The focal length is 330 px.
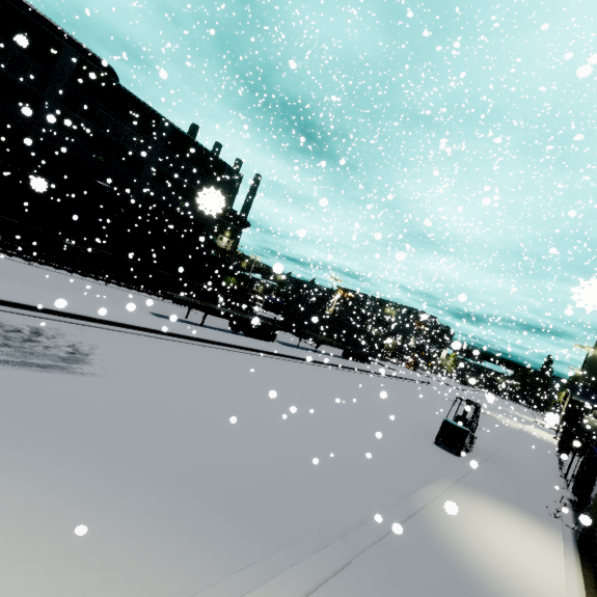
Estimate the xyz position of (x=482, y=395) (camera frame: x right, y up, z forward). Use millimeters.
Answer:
(40513, -21535, 74415)

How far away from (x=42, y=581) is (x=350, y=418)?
36.8 ft

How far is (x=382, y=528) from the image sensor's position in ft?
18.7

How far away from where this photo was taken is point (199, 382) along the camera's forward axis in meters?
10.4

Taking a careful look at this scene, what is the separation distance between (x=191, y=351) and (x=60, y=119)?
77.8ft

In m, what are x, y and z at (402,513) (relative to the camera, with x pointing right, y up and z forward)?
(2.03, -4.24, 6.51)

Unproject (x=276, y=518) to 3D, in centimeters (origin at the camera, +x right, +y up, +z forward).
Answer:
(-36, -360, 532)

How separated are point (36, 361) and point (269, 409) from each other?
6.29 meters

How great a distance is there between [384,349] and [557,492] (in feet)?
205

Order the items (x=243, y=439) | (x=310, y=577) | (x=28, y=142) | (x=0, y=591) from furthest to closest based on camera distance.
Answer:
(x=28, y=142), (x=243, y=439), (x=310, y=577), (x=0, y=591)

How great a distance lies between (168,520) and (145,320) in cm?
1220

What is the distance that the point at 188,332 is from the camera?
636 inches

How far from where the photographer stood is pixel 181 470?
18.3 feet

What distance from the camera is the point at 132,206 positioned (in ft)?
95.0

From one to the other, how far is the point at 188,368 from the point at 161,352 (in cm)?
142

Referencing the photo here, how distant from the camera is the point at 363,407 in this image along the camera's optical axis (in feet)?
52.7

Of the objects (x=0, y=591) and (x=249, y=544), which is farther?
(x=249, y=544)

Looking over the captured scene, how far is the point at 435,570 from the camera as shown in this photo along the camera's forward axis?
5.19 m

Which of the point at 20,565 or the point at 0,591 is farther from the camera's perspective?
the point at 20,565

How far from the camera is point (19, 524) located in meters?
3.49

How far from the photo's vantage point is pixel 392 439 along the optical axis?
1251 cm

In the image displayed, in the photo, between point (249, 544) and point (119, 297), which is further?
point (119, 297)

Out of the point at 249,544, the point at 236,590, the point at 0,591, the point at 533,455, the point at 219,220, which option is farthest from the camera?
the point at 219,220
